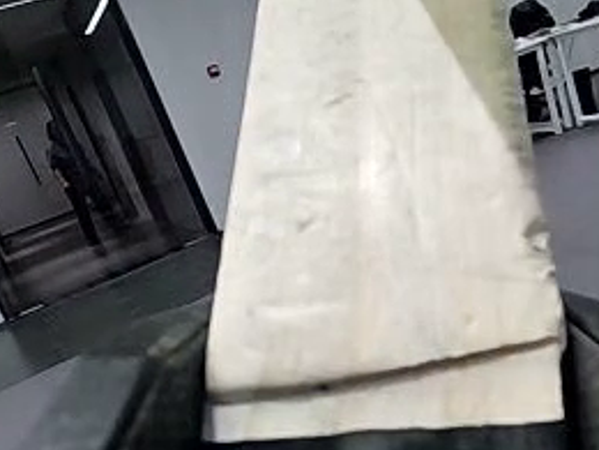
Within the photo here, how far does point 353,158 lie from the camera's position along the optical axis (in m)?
0.09

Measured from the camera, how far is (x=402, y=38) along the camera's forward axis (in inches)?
3.70

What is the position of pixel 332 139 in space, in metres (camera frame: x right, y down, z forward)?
(0.004, -0.011, 0.089)

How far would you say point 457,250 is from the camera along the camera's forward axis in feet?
0.25

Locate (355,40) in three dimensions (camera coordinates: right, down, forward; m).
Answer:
(0.008, -0.024, 0.095)

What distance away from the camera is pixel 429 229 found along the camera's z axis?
7.9cm

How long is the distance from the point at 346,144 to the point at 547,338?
0.114 ft

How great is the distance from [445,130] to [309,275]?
0.084 ft

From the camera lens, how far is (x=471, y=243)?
0.08 meters

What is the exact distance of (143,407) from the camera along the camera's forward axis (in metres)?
0.07

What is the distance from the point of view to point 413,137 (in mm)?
87

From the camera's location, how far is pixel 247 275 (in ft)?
0.27

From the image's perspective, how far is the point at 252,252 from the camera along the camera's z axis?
3.26 inches

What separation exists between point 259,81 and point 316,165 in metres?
0.02

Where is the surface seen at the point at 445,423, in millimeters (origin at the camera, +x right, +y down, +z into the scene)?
(14, 20, 67)

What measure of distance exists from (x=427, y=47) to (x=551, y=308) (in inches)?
1.57
